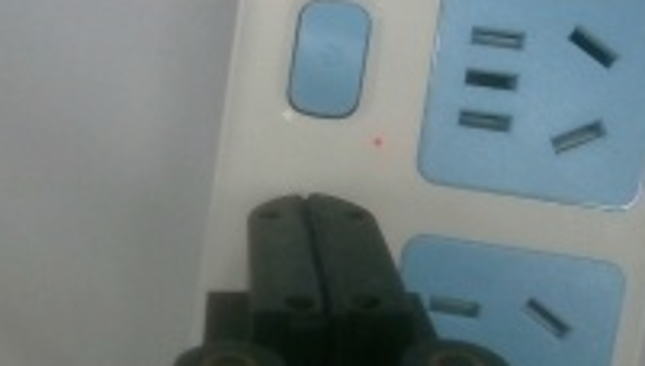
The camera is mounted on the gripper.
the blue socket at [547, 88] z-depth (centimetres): 11.2
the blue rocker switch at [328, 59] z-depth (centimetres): 11.2
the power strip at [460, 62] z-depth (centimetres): 11.2
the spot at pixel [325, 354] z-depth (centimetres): 7.6
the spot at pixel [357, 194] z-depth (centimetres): 11.2
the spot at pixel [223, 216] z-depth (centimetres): 10.1
